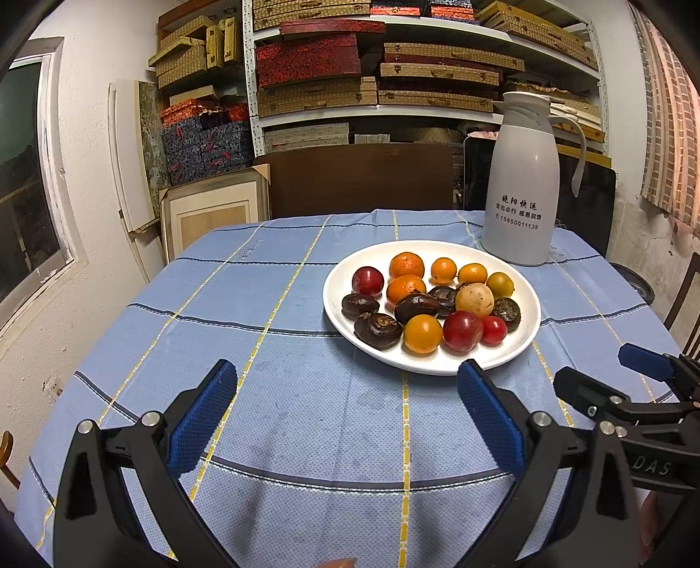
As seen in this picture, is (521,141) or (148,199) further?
(148,199)

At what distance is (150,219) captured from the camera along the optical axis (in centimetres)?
114.1

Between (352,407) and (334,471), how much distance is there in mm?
61

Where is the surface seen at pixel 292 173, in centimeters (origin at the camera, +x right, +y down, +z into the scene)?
(-25.6, -49.6, 111.5)

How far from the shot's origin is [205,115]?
3.637 ft

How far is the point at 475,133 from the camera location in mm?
1021

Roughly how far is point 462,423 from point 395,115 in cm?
117.8

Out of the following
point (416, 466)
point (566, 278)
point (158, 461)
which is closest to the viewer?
point (158, 461)

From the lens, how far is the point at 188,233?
1.189 m

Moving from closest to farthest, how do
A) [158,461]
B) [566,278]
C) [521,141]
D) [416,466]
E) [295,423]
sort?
[158,461]
[416,466]
[295,423]
[521,141]
[566,278]

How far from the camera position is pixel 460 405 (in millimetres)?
204

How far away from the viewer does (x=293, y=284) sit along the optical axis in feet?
1.281

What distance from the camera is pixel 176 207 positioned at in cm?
114.9

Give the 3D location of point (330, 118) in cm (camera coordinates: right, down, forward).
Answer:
(-8.8, -74.8, 105.6)

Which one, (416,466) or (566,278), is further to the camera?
(566,278)

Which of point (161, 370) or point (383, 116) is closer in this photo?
point (161, 370)

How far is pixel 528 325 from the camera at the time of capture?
9.63 inches

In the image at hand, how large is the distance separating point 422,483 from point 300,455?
0.095 metres

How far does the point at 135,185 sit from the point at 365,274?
1.397 m

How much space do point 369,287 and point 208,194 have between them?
3.816 ft

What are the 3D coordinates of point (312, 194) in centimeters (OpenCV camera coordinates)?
(-16.4, -40.0, 115.3)

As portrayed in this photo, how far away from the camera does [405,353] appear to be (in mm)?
252

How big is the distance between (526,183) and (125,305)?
154.8 centimetres
